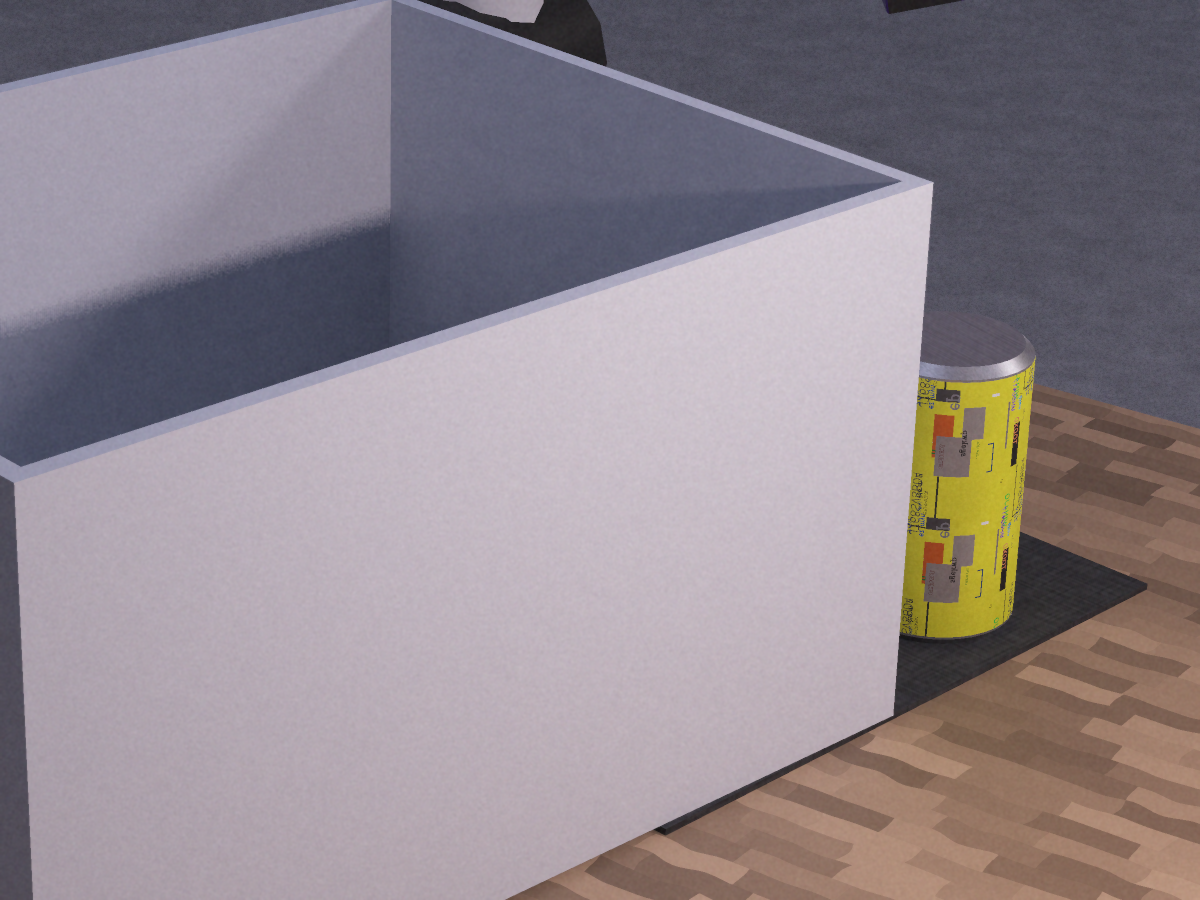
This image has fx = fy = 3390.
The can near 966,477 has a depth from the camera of 1.34m.
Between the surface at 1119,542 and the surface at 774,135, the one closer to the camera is the surface at 774,135.
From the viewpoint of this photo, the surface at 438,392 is 1.08m away.
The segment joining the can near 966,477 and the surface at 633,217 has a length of 0.17m.
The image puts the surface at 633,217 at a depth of 1.34m.
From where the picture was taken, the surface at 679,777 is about 1.24m away.
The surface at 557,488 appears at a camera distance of 1.14m.
